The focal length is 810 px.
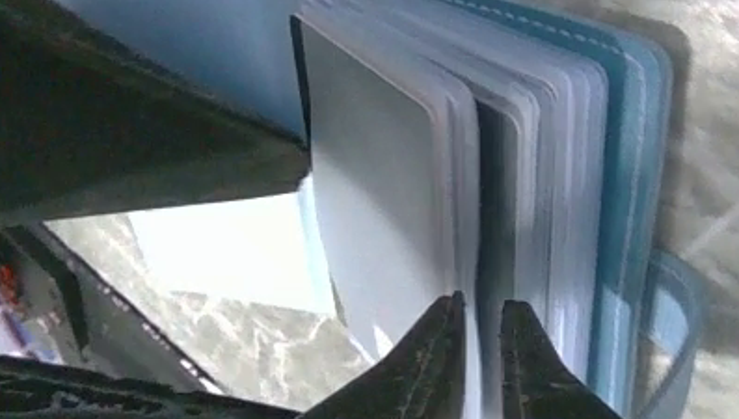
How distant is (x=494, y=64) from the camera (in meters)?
0.135

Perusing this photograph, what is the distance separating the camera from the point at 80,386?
0.126 meters

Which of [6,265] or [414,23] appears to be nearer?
[414,23]

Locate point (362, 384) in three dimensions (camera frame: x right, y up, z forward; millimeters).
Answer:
(-1, -23, 106)

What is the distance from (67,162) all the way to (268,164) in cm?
4.2

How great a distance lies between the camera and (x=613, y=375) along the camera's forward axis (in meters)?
0.098

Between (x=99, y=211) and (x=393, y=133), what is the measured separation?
3.38 inches

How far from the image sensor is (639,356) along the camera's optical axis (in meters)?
0.162

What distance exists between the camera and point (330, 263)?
20.3 cm

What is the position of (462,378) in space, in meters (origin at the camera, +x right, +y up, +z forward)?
(0.018, -0.032, 0.154)

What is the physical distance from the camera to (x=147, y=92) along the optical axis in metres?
0.174

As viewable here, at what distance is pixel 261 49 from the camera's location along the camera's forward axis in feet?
0.604

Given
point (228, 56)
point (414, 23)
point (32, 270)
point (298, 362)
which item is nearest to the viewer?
point (414, 23)

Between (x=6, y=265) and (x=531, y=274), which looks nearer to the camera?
(x=531, y=274)

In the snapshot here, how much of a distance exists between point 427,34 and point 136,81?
0.205 feet

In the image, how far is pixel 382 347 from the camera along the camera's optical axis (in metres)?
0.117

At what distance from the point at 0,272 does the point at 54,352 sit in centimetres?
5.8

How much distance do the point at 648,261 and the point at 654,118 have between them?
31mm

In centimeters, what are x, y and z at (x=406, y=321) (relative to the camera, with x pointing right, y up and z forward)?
(0.9, -2.4, 17.5)

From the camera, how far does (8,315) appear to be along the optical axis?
1.857 feet

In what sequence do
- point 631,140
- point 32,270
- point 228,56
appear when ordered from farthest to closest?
point 32,270
point 228,56
point 631,140

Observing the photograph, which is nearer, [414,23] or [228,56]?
[414,23]
